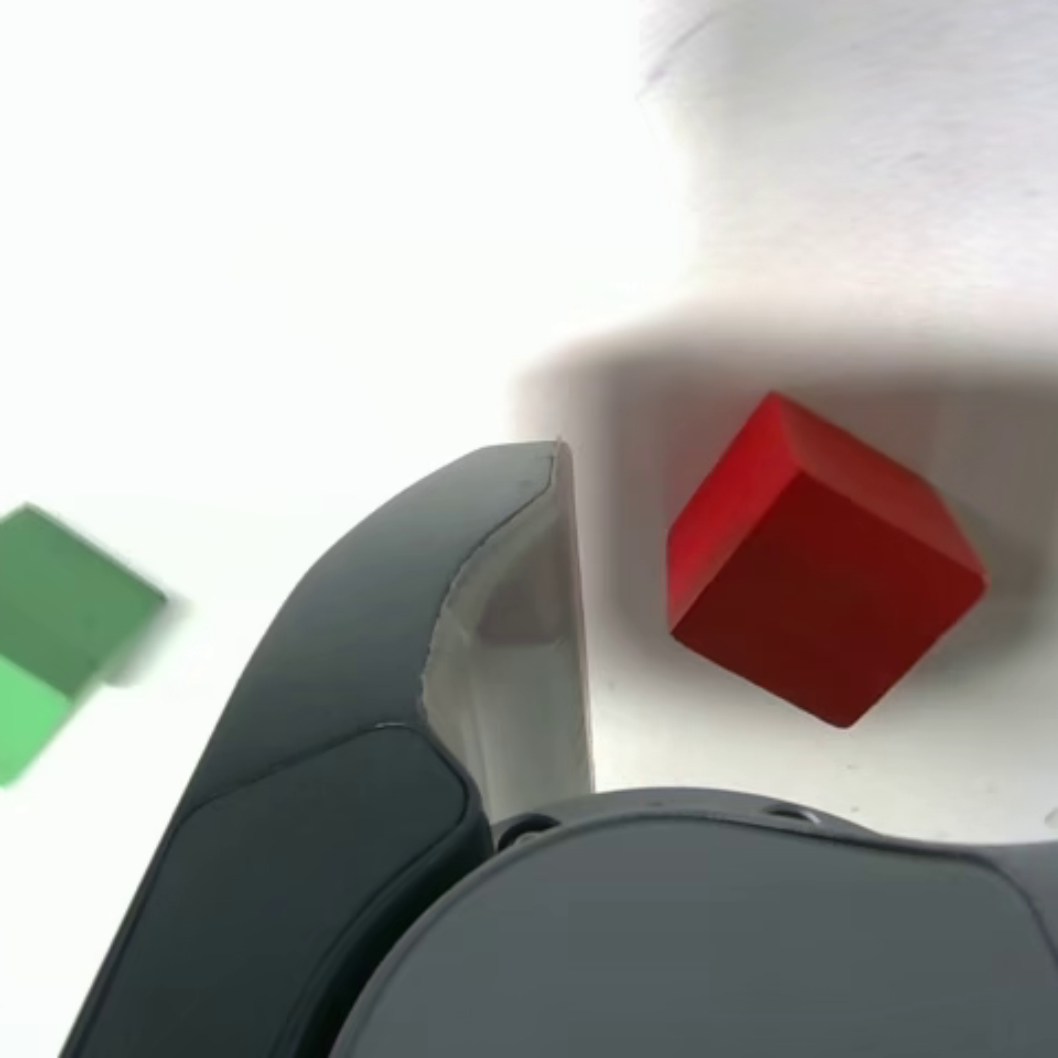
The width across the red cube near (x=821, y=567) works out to 5 cm.
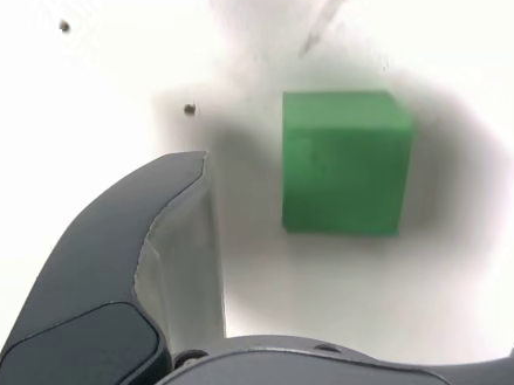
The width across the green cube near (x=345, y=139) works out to 4 cm.
